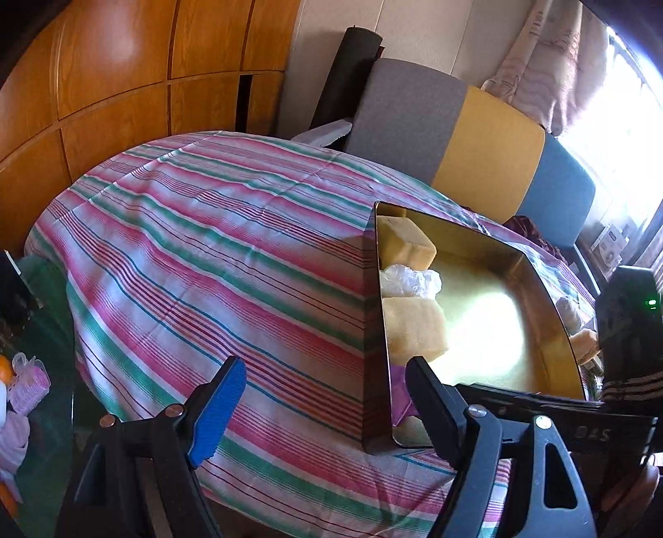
Find the tray. Give the pixel, then the depth in mm. Not visible? Then just say 'N/A'.
Answer:
(375, 290), 216 millimetres
Can you see a striped cloth? Yes or no?
Answer:
yes
